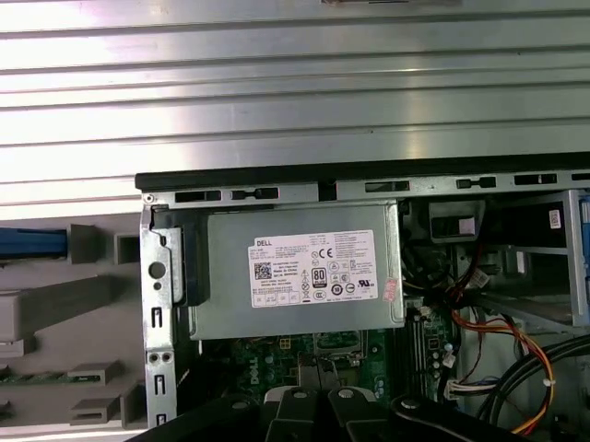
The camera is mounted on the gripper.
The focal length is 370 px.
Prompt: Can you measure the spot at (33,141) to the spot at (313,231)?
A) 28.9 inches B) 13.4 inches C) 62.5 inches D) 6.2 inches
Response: B

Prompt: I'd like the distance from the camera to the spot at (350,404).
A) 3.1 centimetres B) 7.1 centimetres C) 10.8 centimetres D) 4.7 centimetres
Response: C

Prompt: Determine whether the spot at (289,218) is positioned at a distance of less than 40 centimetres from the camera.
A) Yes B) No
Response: A

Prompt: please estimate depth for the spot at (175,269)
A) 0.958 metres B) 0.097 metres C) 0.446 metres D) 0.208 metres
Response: D

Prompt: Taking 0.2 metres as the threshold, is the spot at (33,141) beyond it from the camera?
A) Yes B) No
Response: A

